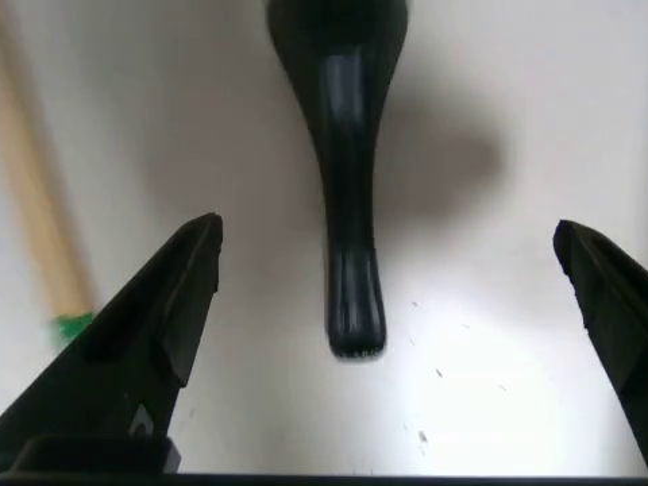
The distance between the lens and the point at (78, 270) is seventeen centimetres.
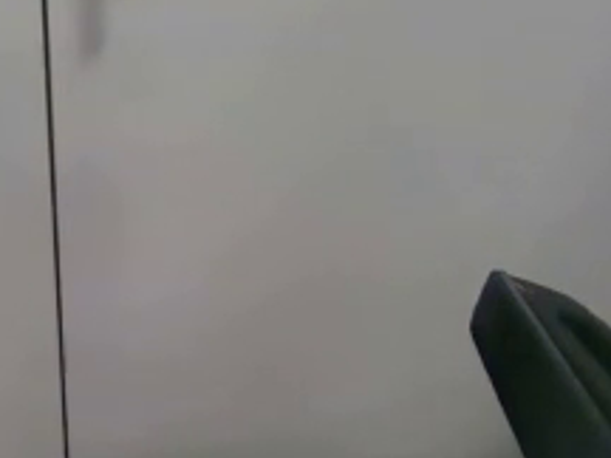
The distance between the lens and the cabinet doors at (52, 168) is fifty-three centimetres.
